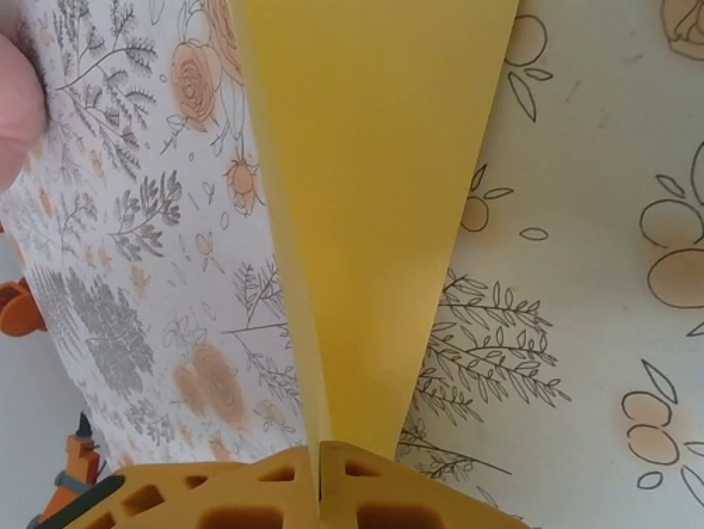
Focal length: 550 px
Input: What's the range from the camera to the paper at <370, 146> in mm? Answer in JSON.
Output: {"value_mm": 131}
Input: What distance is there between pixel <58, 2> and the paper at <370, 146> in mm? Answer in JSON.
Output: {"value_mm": 200}
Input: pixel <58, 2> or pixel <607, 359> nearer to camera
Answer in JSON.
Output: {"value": "pixel <607, 359>"}
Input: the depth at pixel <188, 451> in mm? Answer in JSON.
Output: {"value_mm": 340}
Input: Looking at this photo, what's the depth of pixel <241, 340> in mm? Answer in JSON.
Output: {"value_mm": 230}
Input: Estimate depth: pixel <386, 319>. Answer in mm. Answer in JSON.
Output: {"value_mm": 143}
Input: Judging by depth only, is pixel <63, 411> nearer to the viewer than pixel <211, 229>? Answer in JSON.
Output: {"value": false}
